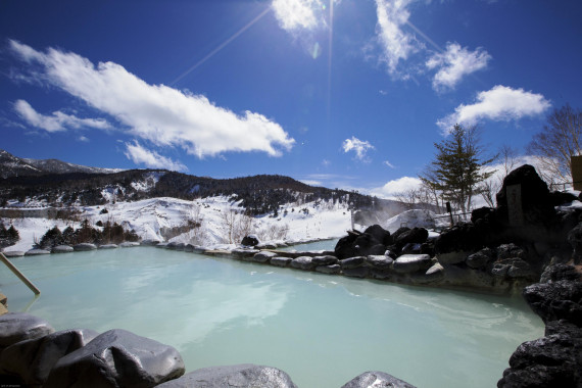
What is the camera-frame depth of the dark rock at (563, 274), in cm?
206.6
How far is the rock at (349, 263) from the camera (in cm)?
473.4
